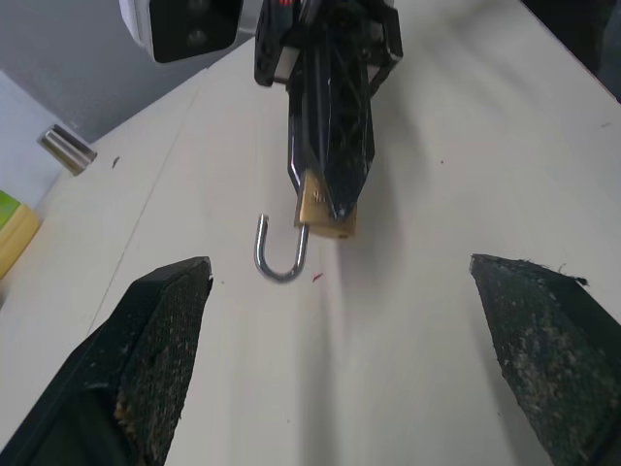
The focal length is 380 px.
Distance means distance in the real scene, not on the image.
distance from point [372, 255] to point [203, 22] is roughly 12.3cm
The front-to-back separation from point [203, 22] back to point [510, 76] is 4.6cm.
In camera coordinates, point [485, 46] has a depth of 22.2cm.
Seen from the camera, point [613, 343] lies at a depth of 6.0cm.
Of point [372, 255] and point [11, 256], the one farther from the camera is point [11, 256].
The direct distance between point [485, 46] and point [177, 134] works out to 37.1cm.
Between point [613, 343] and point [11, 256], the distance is 69.9cm.
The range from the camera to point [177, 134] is 47.6cm.
